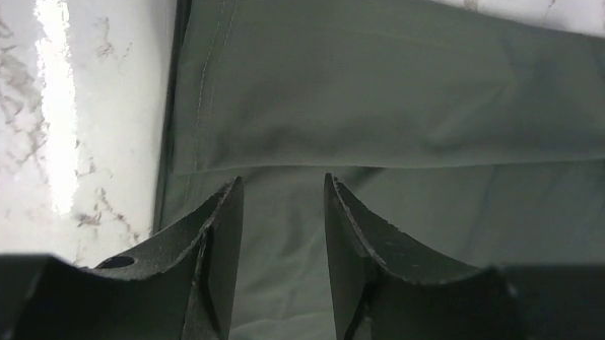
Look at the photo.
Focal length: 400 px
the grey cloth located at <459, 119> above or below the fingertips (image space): above
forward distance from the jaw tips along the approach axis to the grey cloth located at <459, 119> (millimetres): 111
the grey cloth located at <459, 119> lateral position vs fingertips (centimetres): right 12.7
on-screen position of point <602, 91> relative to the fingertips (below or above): above
